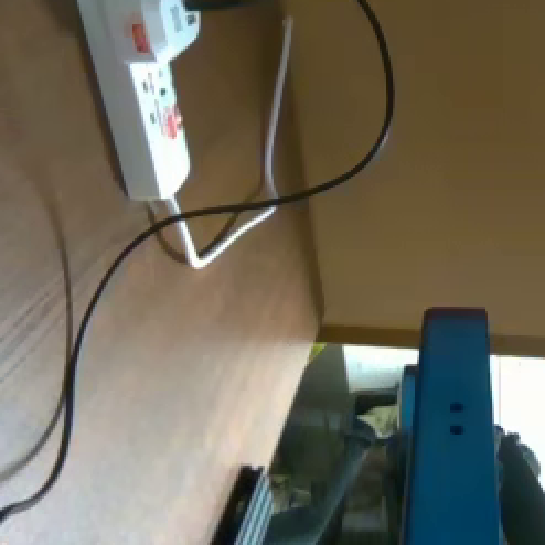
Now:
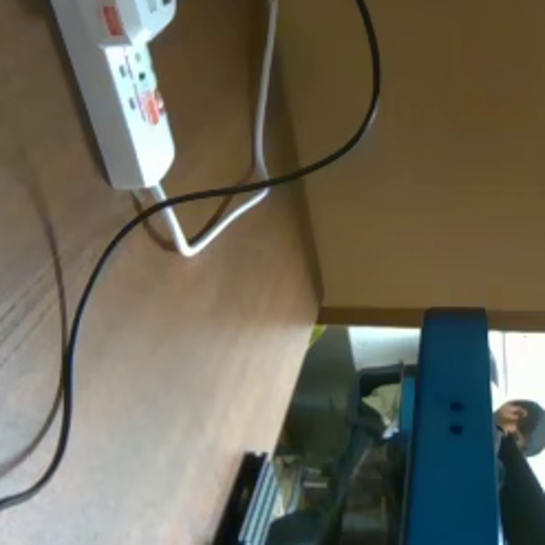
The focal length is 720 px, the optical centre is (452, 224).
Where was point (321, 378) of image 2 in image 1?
[316, 398]
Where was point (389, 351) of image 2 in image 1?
[383, 376]
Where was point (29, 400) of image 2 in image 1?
[41, 401]
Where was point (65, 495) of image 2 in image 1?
[70, 497]
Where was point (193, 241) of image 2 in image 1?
[202, 253]
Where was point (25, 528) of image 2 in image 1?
[31, 527]
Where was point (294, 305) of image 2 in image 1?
[295, 321]
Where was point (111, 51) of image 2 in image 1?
[135, 67]
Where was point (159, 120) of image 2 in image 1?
[177, 134]
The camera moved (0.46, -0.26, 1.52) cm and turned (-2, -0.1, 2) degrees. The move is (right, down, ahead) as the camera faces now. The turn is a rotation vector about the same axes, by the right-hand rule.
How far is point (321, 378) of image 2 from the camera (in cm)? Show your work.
Same point in image 1: (316, 398)
Lens distortion: small
Without the rotation = (316, 398) rotated by (2, 0.1, -2) degrees = (324, 376)
Disparity in x = 324 - 321 = 3 px, too small to triangulate
Depth: about 307.4 cm
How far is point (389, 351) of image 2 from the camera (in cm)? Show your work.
Same point in image 1: (383, 376)
Lens distortion: small
Without the rotation = (383, 376) rotated by (2, 0.1, -2) degrees = (390, 352)
Disparity in x = 390 - 389 = 1 px, too small to triangulate
Depth: about 316.6 cm
